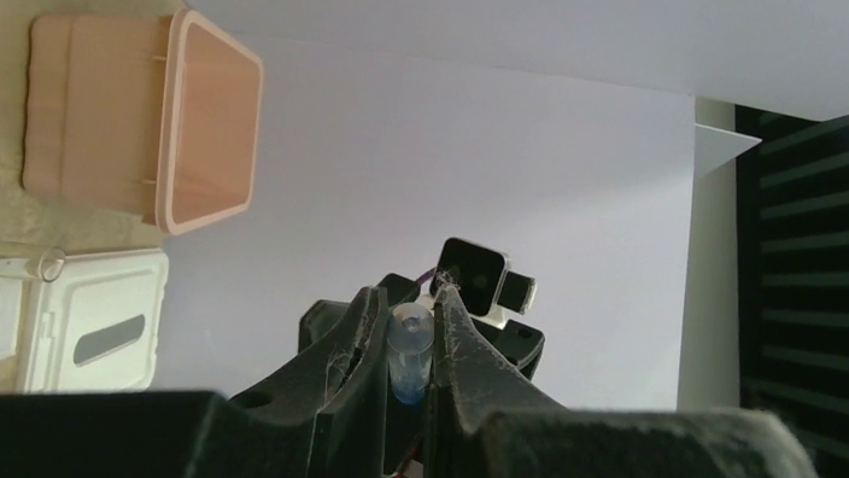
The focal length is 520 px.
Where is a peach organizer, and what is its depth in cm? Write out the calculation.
Position in the image: (145, 85)
Endpoints: (137, 214), (149, 19)
Span in pixels = sqrt((149 - 137)**2 + (214 - 19)**2) = 195 px
Actual span ~ 17.4 cm
Depth = focal length * actual span / span in pixels = 520 * 17.4 / 195 = 46.4 cm
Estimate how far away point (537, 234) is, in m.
0.985
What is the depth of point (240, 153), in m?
0.730
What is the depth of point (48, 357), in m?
0.530
